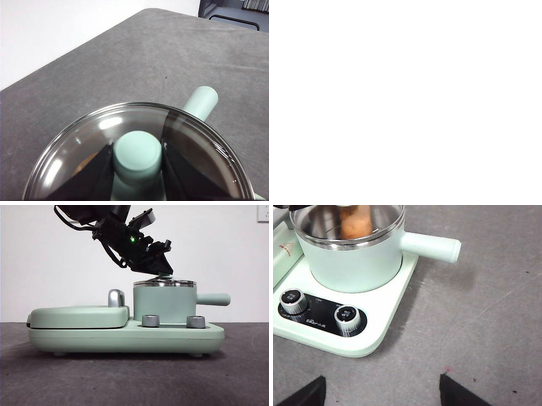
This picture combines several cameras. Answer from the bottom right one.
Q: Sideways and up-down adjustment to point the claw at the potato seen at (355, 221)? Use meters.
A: Left: 0.037 metres, up: 0.084 metres.
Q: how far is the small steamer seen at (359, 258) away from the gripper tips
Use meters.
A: 0.227 metres.
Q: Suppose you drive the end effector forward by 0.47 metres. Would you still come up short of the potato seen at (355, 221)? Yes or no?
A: No.
